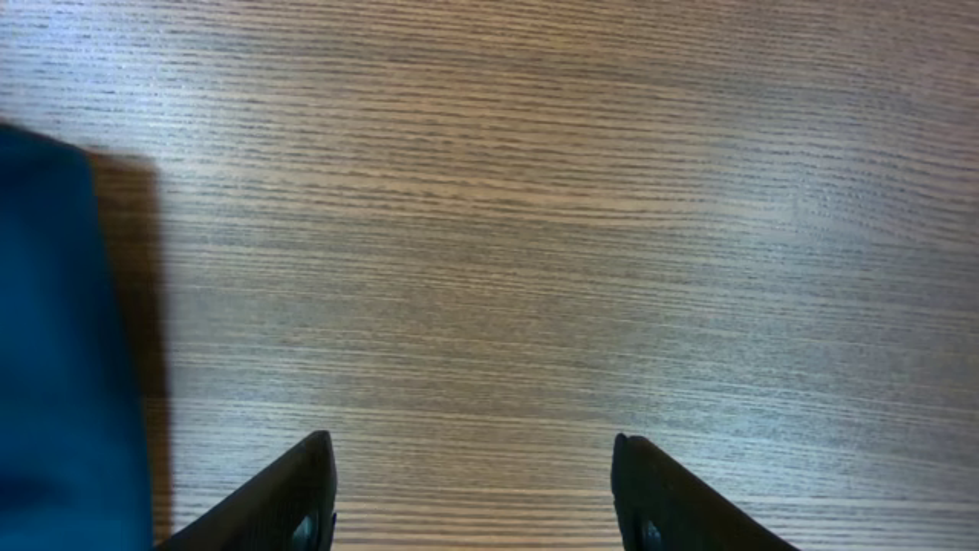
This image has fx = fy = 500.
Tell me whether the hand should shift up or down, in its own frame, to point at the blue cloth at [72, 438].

Down

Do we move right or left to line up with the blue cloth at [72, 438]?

Left

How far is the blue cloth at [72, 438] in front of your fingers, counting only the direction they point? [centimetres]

About 7.2 centimetres

